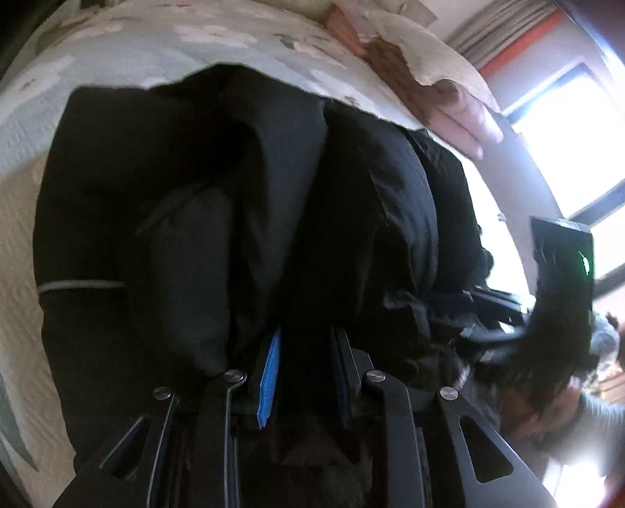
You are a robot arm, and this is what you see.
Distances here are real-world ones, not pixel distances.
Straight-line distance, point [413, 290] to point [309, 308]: 5.4 cm.
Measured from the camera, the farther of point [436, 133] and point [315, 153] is point [436, 133].
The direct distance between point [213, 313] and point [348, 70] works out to 69.1 cm.
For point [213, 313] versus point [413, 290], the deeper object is point [413, 290].
